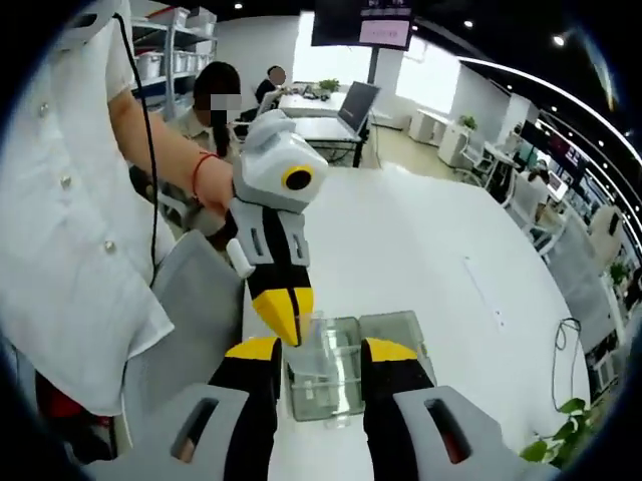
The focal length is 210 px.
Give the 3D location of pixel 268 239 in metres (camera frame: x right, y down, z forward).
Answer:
(-0.051, -0.005, 0.197)

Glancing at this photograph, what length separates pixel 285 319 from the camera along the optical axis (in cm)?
15.0

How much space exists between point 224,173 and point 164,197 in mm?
996

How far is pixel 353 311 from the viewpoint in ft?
1.272

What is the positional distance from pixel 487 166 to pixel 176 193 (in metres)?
3.996

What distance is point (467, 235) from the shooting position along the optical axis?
59.7 centimetres

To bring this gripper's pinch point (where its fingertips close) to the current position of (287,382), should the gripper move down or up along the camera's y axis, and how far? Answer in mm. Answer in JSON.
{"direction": "down", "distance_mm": 157}

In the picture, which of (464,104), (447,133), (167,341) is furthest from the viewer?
(464,104)

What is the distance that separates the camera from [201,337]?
266 millimetres

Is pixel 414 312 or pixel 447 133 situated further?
pixel 447 133

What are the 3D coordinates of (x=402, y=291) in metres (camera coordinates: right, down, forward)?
(0.175, 0.100, 0.429)

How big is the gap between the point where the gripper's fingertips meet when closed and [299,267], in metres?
0.079

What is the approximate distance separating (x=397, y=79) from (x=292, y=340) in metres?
5.393

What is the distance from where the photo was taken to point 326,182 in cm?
70.5

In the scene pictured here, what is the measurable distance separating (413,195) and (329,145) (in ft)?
7.705

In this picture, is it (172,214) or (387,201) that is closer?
(387,201)

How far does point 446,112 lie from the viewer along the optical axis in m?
3.875

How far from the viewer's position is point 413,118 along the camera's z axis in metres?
3.872

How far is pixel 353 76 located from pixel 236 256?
4.847 meters

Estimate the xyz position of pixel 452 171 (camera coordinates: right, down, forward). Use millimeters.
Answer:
(2327, -1301, 3095)

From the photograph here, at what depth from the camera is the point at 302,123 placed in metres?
0.875

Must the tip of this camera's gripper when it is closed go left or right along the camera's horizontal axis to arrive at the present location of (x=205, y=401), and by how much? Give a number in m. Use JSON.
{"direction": "left", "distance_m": 0.043}

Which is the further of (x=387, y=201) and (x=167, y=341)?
(x=387, y=201)

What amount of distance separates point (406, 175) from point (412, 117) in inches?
172.69

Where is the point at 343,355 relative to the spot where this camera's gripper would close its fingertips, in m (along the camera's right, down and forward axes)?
(0.032, 0.124, 0.197)

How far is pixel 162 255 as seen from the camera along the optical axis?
244 millimetres

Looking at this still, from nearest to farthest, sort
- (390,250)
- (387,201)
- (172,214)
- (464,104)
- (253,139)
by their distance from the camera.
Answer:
1. (253,139)
2. (390,250)
3. (387,201)
4. (172,214)
5. (464,104)
